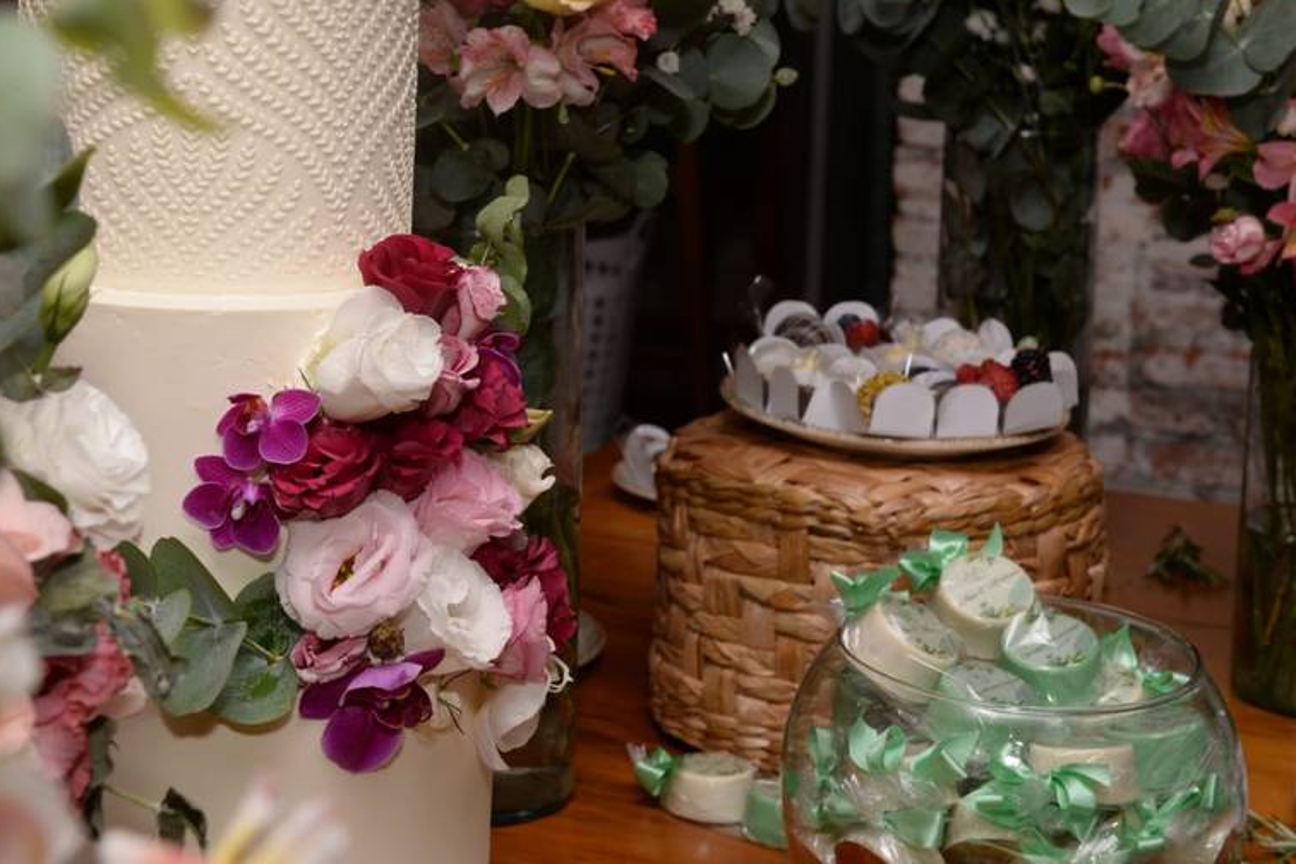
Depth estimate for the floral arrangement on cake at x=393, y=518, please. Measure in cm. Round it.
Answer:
155 cm
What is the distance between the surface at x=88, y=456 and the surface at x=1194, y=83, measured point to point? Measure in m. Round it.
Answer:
0.95 m
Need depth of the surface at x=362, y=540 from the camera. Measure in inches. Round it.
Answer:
61 in
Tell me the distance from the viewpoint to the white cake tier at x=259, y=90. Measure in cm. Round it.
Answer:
157 cm
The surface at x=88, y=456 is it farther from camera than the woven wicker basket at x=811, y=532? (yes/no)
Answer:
No
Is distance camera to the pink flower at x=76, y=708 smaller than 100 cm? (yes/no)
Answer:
No
